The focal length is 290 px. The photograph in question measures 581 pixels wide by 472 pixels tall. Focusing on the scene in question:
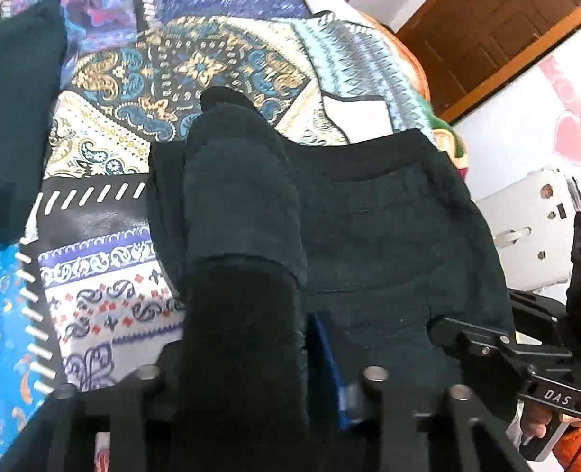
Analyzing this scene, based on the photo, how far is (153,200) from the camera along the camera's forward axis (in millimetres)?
141

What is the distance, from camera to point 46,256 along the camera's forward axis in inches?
4.17

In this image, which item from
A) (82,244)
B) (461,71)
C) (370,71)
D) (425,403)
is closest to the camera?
(425,403)

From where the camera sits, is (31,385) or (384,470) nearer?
(384,470)

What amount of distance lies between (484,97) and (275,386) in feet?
4.571

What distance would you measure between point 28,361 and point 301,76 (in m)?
0.298

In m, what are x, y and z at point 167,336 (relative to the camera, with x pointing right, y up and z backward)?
(-0.057, -0.047, -0.121)

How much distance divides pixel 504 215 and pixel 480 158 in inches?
16.05

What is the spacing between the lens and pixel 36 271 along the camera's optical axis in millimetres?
103

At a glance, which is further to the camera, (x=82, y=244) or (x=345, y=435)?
(x=82, y=244)

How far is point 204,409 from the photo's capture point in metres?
0.063

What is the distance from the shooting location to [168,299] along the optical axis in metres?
0.127

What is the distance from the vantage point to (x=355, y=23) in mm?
323

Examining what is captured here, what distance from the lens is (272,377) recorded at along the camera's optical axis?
0.244 ft

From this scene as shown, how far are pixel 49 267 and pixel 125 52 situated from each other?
0.540ft

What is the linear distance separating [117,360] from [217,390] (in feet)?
0.245

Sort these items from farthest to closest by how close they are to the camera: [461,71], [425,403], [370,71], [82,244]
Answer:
1. [461,71]
2. [370,71]
3. [82,244]
4. [425,403]

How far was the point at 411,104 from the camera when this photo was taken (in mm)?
331

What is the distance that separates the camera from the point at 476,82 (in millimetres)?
1378

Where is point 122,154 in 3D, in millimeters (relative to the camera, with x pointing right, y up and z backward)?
(-99, 50, -149)

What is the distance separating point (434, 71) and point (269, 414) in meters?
2.197

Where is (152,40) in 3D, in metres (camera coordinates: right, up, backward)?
(-0.104, 0.157, -0.173)

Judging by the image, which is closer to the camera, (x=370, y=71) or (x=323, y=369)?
(x=323, y=369)
